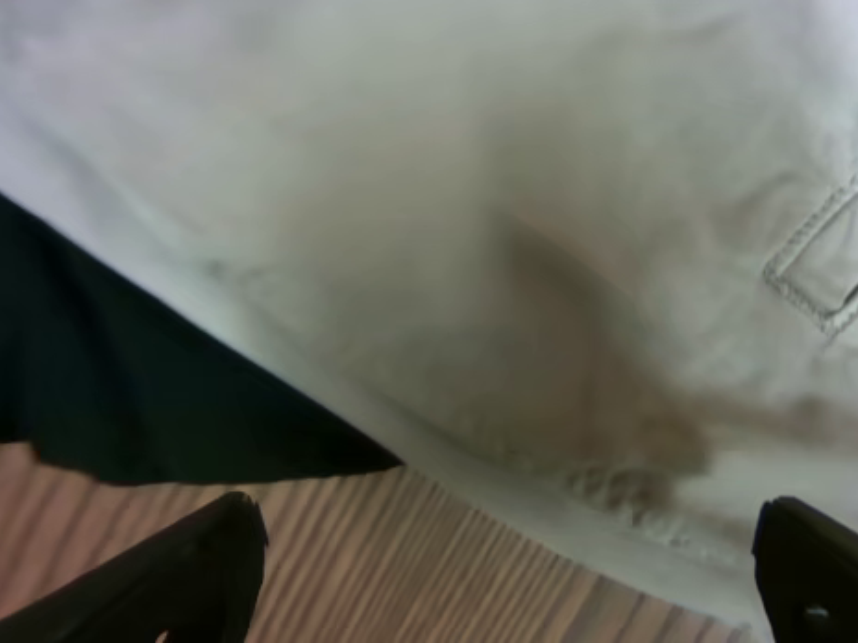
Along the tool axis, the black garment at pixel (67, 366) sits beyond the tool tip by 2 inches.
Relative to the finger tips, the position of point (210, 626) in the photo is lower.
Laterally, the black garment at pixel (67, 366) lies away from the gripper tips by 4 inches left.
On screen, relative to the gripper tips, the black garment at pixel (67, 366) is higher.
